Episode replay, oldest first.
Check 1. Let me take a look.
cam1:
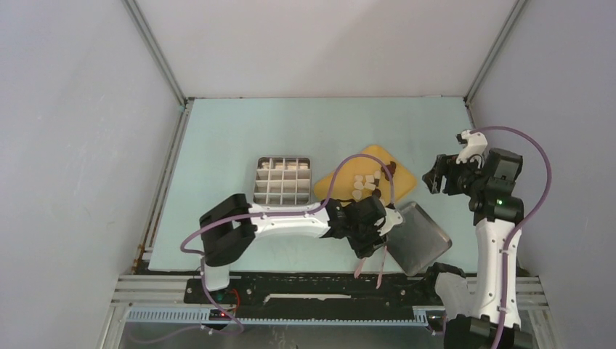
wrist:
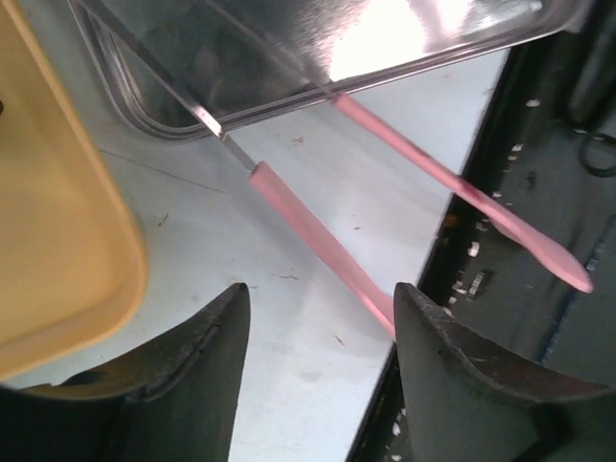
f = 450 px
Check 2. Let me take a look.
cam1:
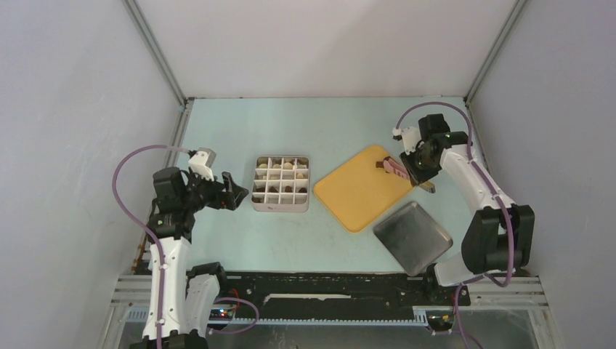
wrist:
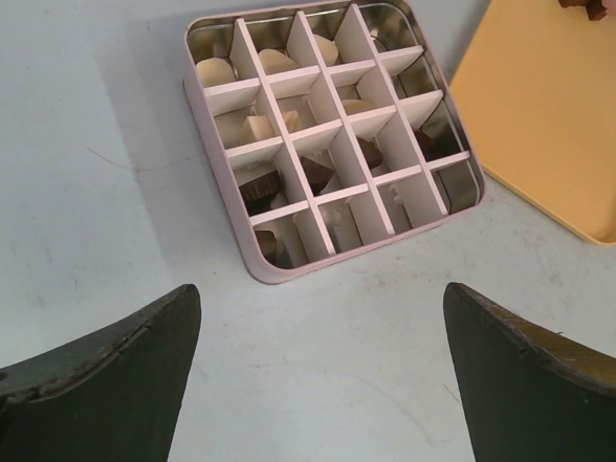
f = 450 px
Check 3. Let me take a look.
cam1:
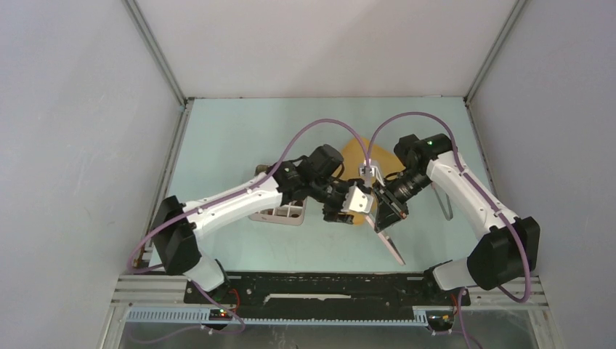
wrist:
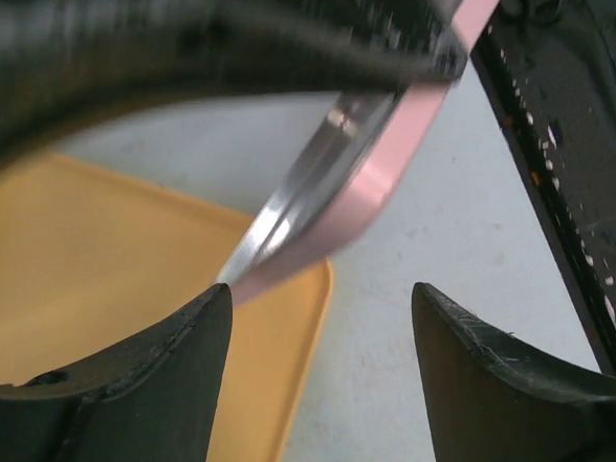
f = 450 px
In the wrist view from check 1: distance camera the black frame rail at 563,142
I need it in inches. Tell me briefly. Approximately 7.6 inches.
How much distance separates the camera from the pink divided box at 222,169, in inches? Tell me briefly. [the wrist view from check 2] About 12.0 inches from the camera.
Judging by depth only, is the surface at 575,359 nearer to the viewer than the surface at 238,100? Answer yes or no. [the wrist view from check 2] yes
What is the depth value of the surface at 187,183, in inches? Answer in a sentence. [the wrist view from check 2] It's roughly 13.1 inches from the lens.
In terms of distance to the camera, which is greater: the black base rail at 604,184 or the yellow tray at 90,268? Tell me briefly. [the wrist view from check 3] Looks like the yellow tray.
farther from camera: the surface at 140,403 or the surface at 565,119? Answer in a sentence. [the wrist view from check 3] The surface at 565,119 is the more distant one.
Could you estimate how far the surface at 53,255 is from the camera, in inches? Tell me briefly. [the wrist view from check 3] Approximately 15.2 inches.
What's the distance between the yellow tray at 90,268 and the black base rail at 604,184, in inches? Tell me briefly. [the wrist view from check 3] Around 15.2 inches.
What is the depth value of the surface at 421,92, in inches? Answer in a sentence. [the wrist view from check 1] It's about 7.2 inches away.
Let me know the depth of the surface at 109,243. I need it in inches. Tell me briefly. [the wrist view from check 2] 12.2 inches.
